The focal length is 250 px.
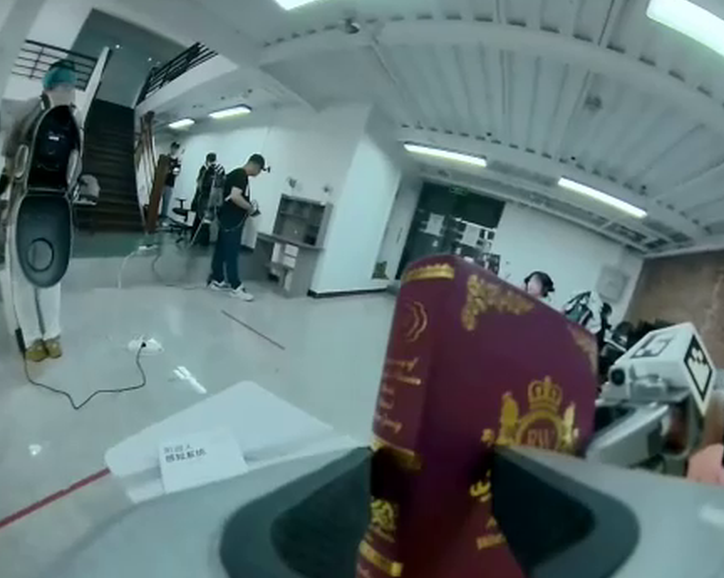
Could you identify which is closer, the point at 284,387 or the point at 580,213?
the point at 284,387

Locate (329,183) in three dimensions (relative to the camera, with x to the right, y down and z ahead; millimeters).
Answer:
(-483, -1452, 3499)

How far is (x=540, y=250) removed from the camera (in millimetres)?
4043

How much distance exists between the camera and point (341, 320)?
300.3 cm

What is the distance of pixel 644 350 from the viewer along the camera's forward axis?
15.5cm

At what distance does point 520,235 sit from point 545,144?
6.819ft

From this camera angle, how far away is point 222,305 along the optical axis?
257.9 cm

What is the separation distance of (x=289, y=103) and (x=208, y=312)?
3.604 metres

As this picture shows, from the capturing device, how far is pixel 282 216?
12.482ft

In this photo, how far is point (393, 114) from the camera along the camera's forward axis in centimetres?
342.8

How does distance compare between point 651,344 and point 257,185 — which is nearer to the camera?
point 651,344

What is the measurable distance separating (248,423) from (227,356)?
1257 mm

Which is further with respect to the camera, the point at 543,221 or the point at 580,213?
the point at 543,221

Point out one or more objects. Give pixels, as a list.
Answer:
- gold-printed cover (470, 438)

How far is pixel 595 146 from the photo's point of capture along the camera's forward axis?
192.3 cm

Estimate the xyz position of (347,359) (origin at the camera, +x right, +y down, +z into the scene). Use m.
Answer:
(-0.133, 0.589, 2.110)

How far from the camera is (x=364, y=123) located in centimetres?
326.8

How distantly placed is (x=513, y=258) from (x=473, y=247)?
82.9 cm
